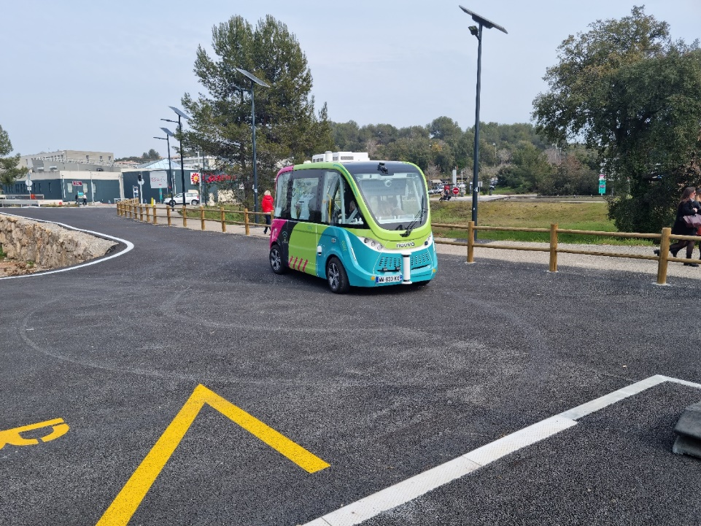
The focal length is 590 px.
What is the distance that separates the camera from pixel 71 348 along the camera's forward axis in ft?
24.2

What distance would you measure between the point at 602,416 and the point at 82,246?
19499 mm

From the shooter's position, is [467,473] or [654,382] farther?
[654,382]

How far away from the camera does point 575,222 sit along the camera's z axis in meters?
44.1

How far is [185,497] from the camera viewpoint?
3.82 metres

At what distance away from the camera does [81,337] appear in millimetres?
7901

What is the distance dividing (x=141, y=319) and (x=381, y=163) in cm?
497

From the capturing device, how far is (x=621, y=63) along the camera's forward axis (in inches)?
1122

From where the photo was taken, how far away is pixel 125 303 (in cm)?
1023

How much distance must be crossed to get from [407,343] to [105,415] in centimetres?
357

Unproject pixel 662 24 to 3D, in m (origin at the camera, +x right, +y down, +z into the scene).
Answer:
(16.96, -12.96, 32.05)

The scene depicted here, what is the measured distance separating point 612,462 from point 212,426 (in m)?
3.08

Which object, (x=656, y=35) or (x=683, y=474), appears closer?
(x=683, y=474)

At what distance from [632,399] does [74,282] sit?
1128 cm

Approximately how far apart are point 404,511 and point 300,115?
132 ft

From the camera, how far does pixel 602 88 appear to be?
1074 inches

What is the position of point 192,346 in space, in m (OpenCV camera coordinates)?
(-1.97, 1.04, 7.35)

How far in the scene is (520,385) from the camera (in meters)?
5.72

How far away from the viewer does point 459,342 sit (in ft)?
23.8

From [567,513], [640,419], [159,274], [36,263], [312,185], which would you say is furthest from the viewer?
[36,263]

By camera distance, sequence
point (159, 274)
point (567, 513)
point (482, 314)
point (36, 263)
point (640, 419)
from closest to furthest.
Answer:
point (567, 513), point (640, 419), point (482, 314), point (159, 274), point (36, 263)

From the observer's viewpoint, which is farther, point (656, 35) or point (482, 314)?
point (656, 35)

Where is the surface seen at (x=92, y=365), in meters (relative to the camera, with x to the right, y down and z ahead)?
(-2.89, 1.15, 6.60)
